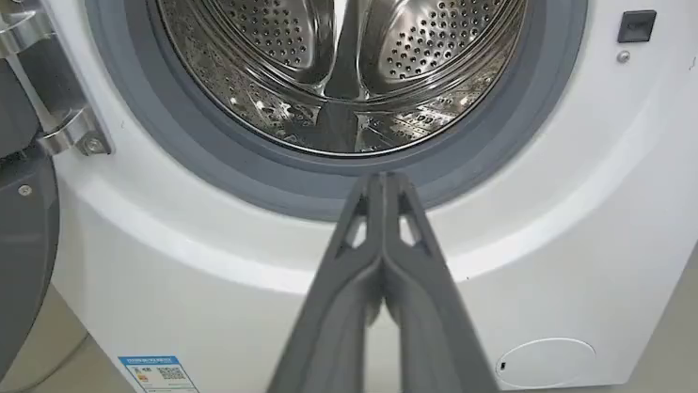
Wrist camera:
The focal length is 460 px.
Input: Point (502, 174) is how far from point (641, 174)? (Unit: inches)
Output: 4.3
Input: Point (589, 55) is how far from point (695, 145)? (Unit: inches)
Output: 4.5
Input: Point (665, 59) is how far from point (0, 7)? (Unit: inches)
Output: 18.1
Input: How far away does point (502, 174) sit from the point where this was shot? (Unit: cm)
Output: 38.2
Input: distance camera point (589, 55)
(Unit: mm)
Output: 308
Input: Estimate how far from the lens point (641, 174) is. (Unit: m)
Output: 0.344
